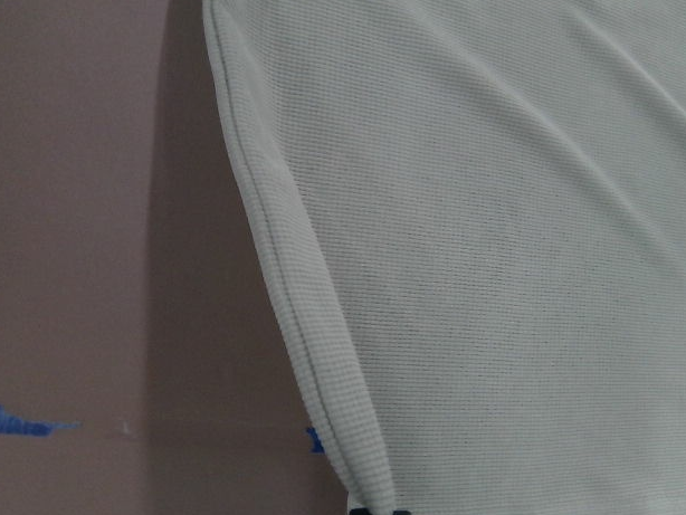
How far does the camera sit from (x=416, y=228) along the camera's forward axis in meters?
0.243

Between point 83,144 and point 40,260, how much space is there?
0.046 meters

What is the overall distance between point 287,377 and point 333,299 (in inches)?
2.52

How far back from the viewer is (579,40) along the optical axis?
0.276 metres

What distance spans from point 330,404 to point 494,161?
15.7cm

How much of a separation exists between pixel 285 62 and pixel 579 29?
0.164m

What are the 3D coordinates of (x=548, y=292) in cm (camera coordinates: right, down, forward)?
(10.5, 1.8, 26.6)

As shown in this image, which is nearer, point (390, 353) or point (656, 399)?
point (390, 353)

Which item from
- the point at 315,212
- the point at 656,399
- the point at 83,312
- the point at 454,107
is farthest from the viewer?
the point at 656,399

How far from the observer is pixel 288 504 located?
217 mm

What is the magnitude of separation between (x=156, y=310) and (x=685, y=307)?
0.285m

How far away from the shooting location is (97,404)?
0.641 ft

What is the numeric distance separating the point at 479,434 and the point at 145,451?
0.150 m

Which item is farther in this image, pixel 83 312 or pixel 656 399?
pixel 656 399

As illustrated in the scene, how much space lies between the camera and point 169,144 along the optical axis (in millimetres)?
209

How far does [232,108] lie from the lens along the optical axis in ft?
0.635

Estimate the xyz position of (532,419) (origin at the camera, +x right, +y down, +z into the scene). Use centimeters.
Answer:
(9.5, 8.1, 25.8)

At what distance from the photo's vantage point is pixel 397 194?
239mm

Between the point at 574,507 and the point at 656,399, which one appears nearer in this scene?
the point at 574,507

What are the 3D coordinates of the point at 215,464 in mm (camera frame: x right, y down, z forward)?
(-51, 83, 208)

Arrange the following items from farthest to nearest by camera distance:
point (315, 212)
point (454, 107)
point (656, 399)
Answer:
point (656, 399), point (454, 107), point (315, 212)

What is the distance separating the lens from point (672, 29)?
0.974 feet

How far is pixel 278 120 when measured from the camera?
0.733ft
